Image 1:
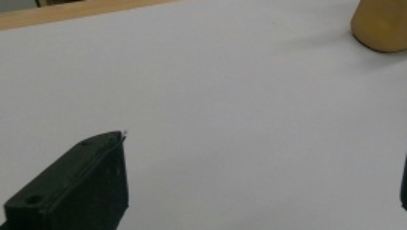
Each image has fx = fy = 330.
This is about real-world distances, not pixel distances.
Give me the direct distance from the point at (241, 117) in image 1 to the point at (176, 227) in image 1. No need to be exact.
I'd say 109 millimetres.
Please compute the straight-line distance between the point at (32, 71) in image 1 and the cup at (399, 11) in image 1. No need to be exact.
~357 millimetres
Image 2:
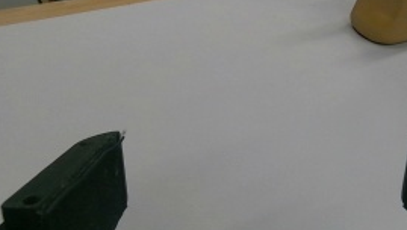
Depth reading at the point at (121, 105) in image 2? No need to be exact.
Somewhere near 279 millimetres.
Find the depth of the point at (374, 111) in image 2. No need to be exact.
About 265 millimetres.
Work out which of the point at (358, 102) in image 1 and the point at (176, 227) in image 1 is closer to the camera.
The point at (176, 227) in image 1 is closer to the camera.
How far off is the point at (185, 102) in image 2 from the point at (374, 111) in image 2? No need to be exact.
approx 159 millimetres
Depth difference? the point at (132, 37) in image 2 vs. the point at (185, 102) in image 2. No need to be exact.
About 82 millimetres.
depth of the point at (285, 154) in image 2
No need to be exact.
It's about 233 millimetres away.
